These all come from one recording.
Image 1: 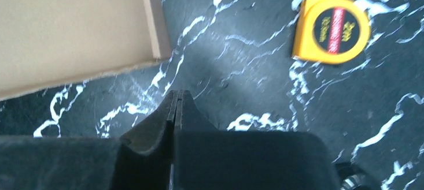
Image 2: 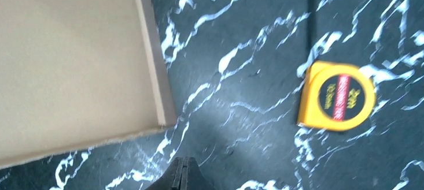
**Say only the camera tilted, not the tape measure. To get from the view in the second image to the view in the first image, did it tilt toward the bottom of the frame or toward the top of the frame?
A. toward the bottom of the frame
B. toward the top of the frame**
A

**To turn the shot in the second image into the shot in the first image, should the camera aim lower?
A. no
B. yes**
B

